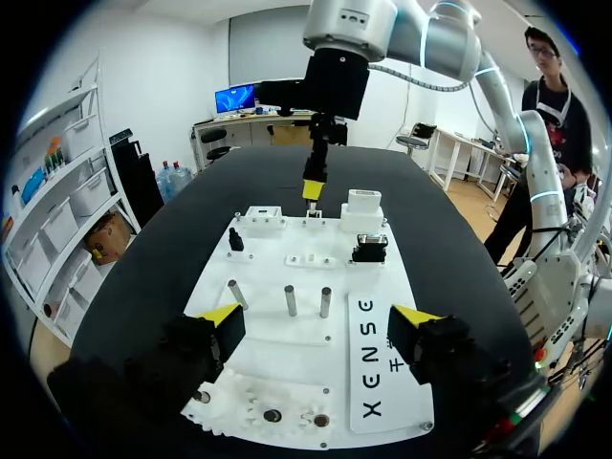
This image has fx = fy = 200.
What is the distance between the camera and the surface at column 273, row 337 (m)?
0.165 m.

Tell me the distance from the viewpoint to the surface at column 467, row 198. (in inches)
86.7 in.

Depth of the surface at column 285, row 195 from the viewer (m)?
0.389 m.

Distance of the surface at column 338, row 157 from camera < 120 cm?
Yes.

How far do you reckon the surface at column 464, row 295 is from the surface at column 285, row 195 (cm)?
35.0 cm.

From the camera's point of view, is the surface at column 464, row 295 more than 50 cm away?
No.

